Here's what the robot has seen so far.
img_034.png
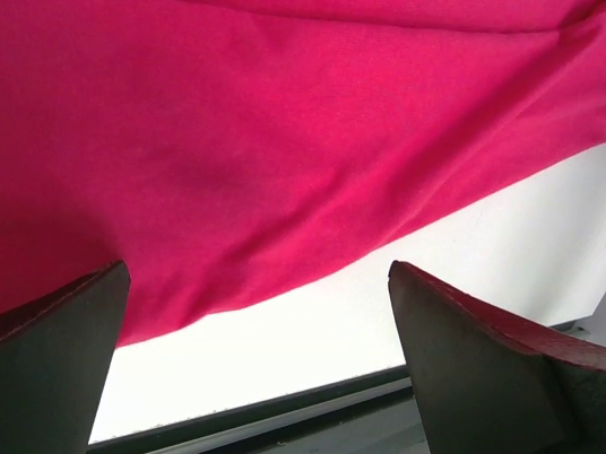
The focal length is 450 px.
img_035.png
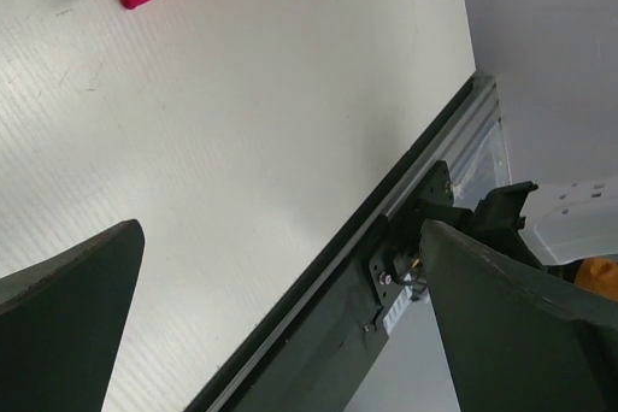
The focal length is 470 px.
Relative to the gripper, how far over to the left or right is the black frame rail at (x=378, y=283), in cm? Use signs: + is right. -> 10.1
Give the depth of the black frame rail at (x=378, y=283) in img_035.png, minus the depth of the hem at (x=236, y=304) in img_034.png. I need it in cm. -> 31.3
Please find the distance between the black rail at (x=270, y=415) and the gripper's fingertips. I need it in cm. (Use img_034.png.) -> 14.1
